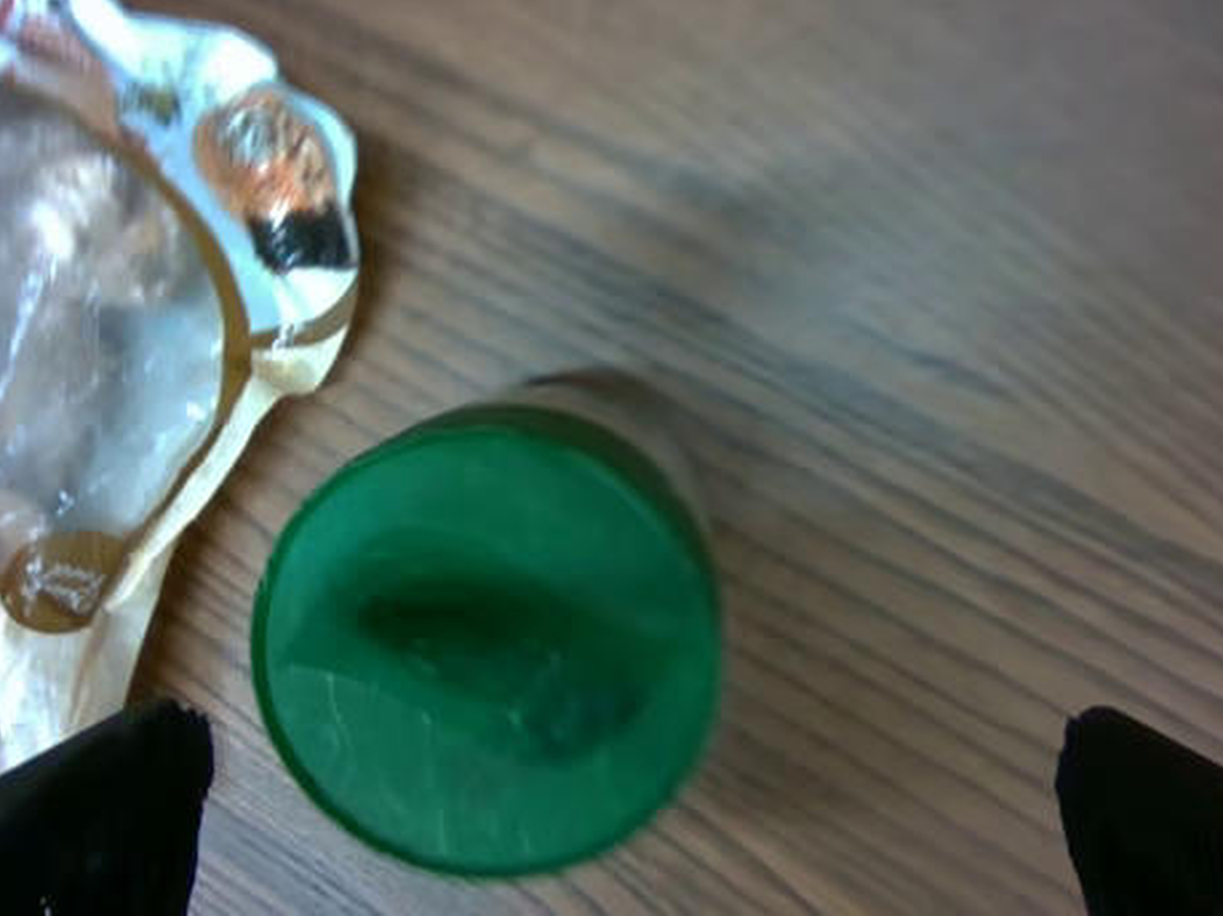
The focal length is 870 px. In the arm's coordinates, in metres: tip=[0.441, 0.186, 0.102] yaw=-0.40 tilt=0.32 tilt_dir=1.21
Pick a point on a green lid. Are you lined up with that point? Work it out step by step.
Green lid: at (487, 623)
Going straight down, the gripper lands at: (650, 674)
Gap right in the picture ≈ -0.021 m
Gap up in the picture ≈ 0.007 m
Picture right, in the arm's axes = (cos(yaw), sin(yaw)) = (cos(-0.40), sin(-0.40)) = (0.921, -0.389)
Picture up, in the arm's axes = (-sin(yaw), cos(yaw)) = (0.389, 0.921)
Move = gap right · picture right + gap up · picture up = -0.021 · (0.921, -0.389) + 0.007 · (0.389, 0.921) = (-0.017, 0.015) m
New position = tip + move = (0.441, 0.186) + (-0.017, 0.015) = (0.424, 0.201) m
Length of the move = √((-0.017)² + 0.015²) = 0.023 m
Lined up (within 0.02 m)? 0.023 ≥ 0.02, so no
